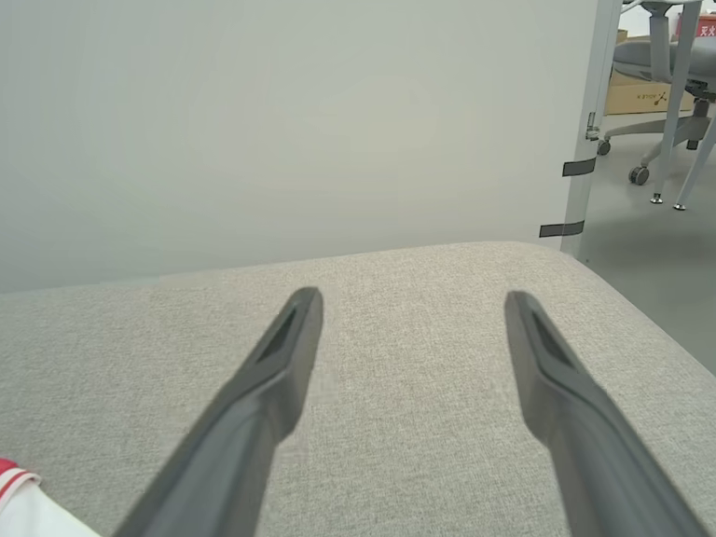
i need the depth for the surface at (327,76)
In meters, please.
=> Around 0.548 m.
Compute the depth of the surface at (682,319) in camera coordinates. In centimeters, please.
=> Looks like 98.0 cm.
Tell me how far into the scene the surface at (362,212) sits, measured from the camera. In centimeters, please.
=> I'd say 64.0 cm.
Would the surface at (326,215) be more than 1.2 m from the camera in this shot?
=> no
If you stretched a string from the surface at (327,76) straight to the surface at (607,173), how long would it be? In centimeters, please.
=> My estimate is 165.3 cm.
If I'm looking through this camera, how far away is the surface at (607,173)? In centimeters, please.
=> 180.0 cm, roughly.
